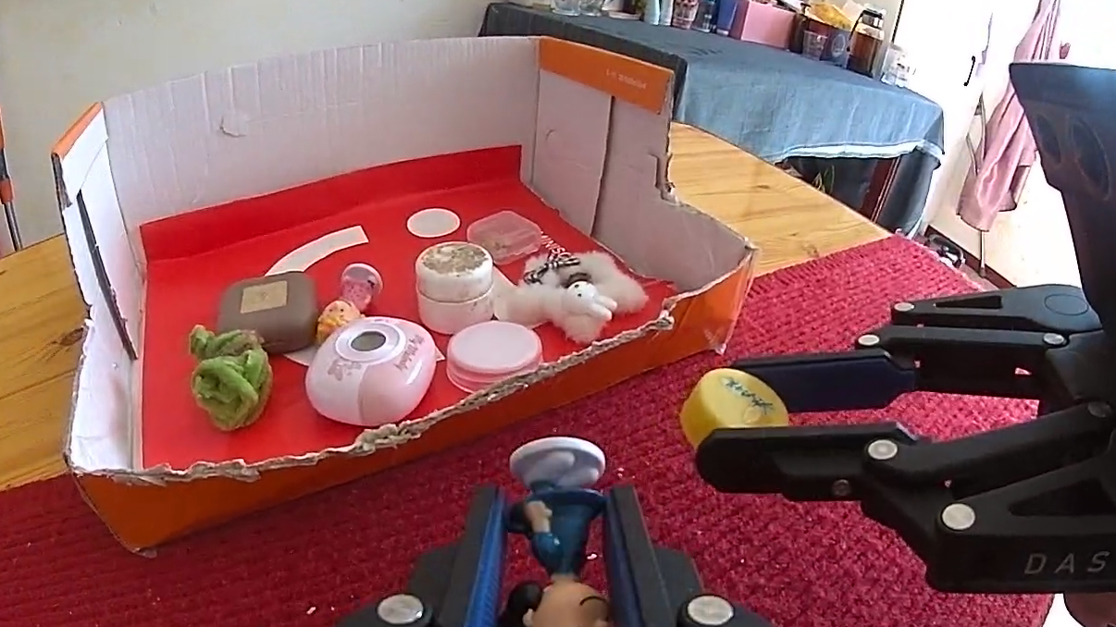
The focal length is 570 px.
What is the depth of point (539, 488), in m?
0.118
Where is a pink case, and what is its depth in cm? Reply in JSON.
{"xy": [370, 372], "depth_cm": 19.0}
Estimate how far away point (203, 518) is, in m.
0.153
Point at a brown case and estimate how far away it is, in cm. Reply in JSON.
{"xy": [268, 304], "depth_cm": 22.8}
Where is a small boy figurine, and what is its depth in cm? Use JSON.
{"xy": [560, 575], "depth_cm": 10.7}
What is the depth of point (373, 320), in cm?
21.6
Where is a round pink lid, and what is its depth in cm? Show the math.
Pixel: (495, 355)
Endpoints: (446, 368), (536, 335)
Apparent span = √((536 − 446)² + (368 − 335)²) = 96 px
Physical span ≈ 4.0 cm
Distance from the camera = focal length × physical span / apparent span = 570 × 4.0 / 96 = 23.8 cm
